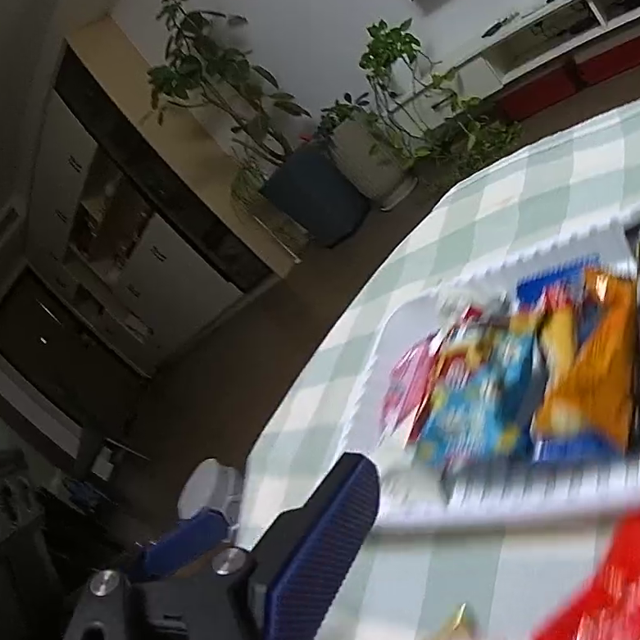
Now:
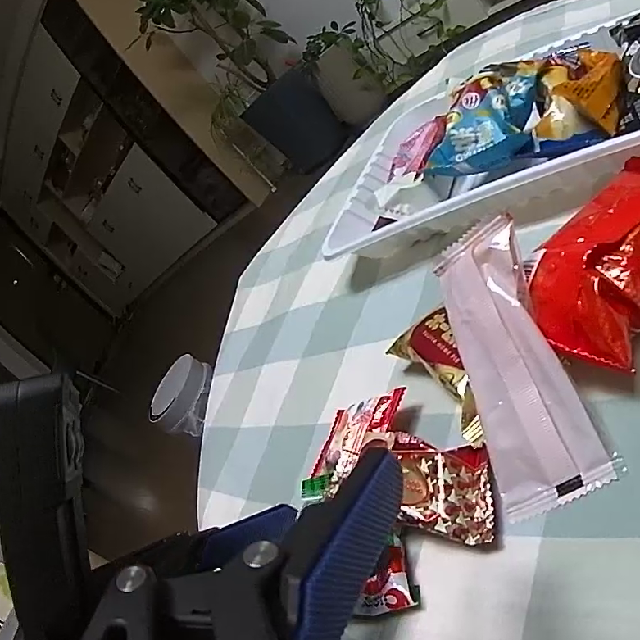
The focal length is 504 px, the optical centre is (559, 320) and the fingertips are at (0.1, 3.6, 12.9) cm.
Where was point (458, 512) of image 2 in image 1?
out of view
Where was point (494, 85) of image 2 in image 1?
[484, 356]
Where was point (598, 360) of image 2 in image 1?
out of view
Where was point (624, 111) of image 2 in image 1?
out of view
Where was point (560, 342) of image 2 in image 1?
out of view
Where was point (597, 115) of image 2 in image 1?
[606, 421]
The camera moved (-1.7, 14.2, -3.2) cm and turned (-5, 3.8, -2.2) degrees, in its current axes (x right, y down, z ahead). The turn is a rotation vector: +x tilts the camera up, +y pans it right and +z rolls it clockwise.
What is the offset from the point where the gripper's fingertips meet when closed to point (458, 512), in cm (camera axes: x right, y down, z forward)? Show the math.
Match in image 1: out of view, so can't triangulate
Depth by eye ≈ 17.2 cm
Right of the camera ≈ -3.7 cm
Down from the camera ≈ 7.0 cm
Offset = (right, down, depth) − fingertips = (-3.7, 7.0, 17.2) − (0.1, 3.6, 12.9) = (-3.8, 3.4, 4.3) cm
Between the fingers? no
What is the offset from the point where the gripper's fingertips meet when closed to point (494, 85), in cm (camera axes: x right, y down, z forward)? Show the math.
Match in image 1: (484, 356)
Lens distortion: too large to triangulate
Depth by eye ≈ 28.7 cm
Right of the camera ≈ -4.1 cm
Down from the camera ≈ -14.6 cm
Offset = (right, down, depth) − fingertips = (-4.1, -14.6, 28.7) − (0.1, 3.6, 12.9) = (-4.2, -18.2, 15.8) cm
Between the fingers? no
